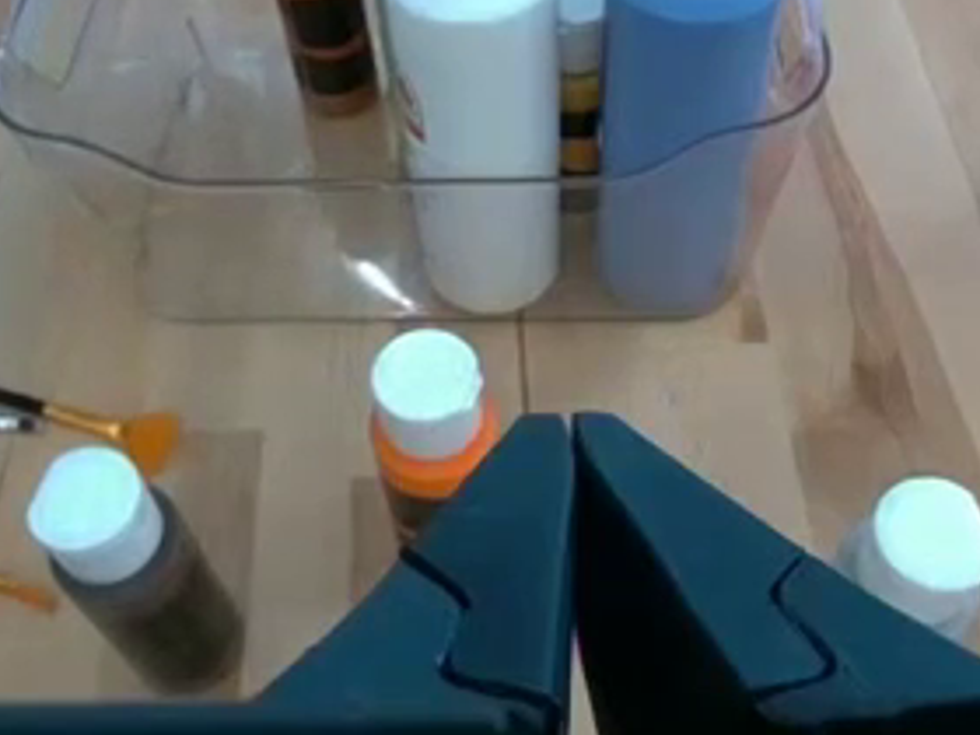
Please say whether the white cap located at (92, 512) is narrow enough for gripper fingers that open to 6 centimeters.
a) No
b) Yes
b
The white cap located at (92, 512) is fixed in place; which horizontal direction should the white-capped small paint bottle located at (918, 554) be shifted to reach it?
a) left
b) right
a
